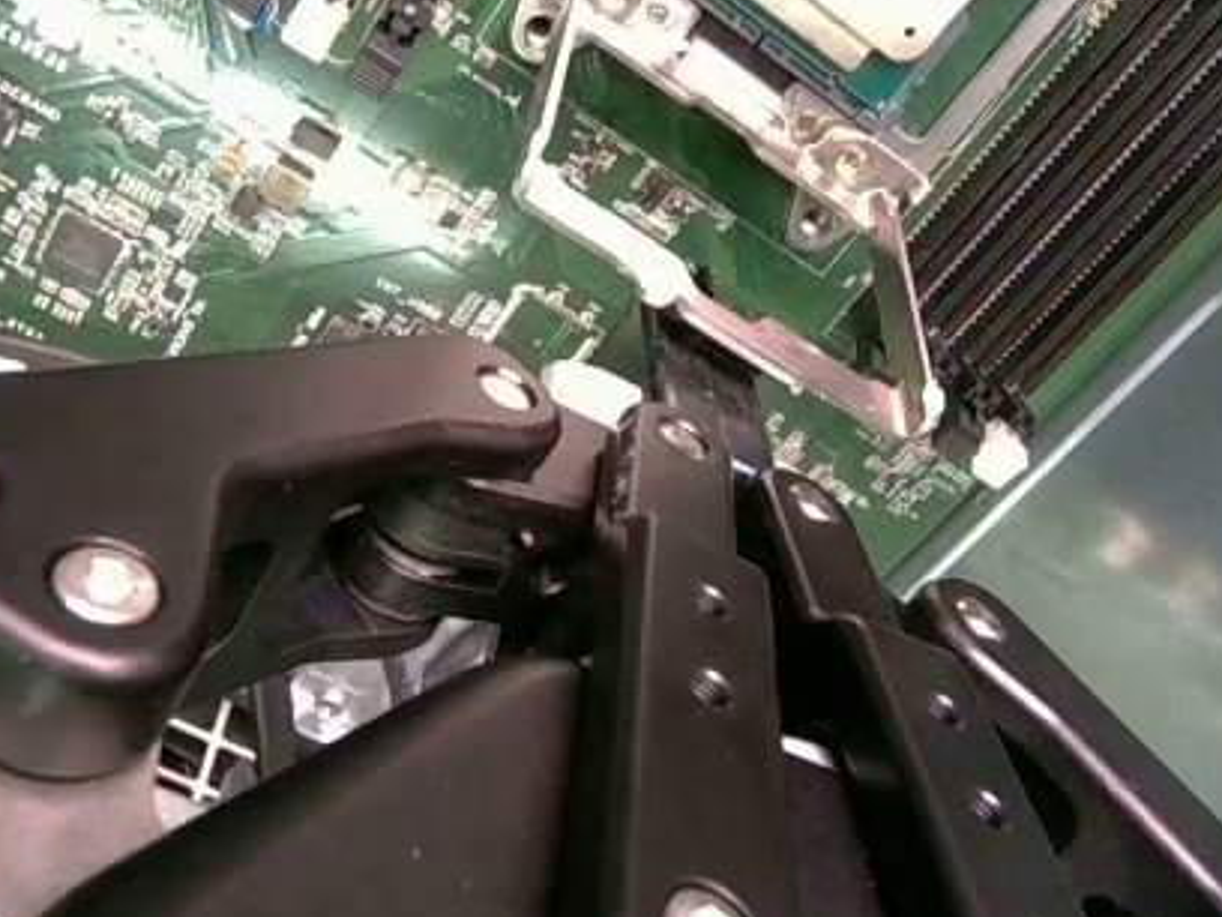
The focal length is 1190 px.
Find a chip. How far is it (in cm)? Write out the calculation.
Location: (85, 253)
Endpoints: (49, 234), (112, 269)
Span in pixels = √((112 - 49)² + (269 - 234)²) = 72 px
Physical span ≈ 1.1 cm
Distance = focal length · physical span / span in pixels = 1190 · 1.1 / 72 = 18.2 cm
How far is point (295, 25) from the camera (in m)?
0.166
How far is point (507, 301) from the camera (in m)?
0.209
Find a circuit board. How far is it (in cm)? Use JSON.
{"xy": [190, 184], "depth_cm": 19.6}
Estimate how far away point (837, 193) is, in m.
0.194
